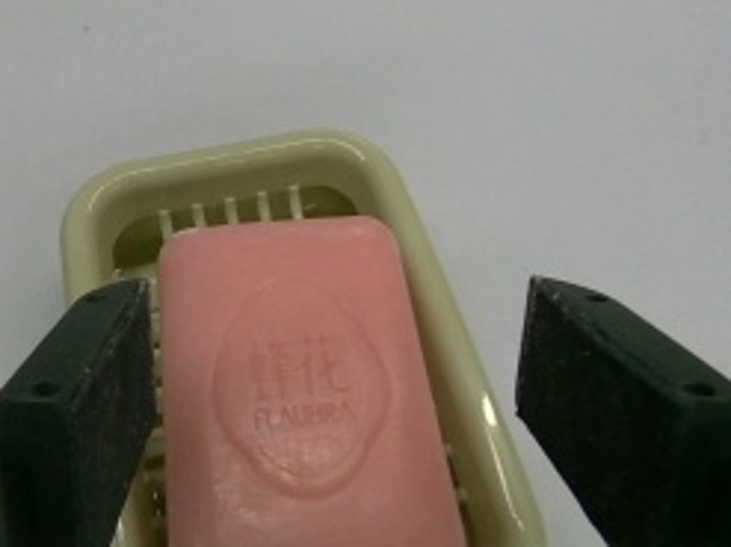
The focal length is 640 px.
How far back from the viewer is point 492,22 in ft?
0.796

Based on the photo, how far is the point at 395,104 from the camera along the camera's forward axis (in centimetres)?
21.8

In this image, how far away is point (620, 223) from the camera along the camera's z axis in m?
0.208

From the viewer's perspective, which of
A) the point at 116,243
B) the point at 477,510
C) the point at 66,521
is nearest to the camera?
the point at 66,521

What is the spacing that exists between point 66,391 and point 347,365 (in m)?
0.068

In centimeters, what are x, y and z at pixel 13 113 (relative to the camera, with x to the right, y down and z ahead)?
(-11.4, -5.2, 19.5)

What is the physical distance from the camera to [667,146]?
8.87 inches

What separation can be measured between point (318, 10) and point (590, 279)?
0.132 metres

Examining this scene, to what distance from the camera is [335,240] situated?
0.138 meters

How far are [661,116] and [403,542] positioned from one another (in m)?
0.178

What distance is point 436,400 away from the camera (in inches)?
5.79

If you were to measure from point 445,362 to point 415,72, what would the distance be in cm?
12.0

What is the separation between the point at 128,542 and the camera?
0.115 meters

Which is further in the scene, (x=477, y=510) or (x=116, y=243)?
(x=116, y=243)

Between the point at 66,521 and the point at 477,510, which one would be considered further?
the point at 477,510

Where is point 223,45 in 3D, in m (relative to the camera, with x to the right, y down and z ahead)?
(-0.050, -0.079, 0.220)

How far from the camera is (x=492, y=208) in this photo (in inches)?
8.02

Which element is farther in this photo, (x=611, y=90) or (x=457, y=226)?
(x=611, y=90)

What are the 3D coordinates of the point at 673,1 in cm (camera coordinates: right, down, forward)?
(11.3, -10.2, 26.0)

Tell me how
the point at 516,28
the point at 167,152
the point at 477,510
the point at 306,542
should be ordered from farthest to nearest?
the point at 516,28
the point at 167,152
the point at 477,510
the point at 306,542

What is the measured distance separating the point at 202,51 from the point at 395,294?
131 millimetres

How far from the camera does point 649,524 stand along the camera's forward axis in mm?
75

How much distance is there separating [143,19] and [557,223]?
157 mm
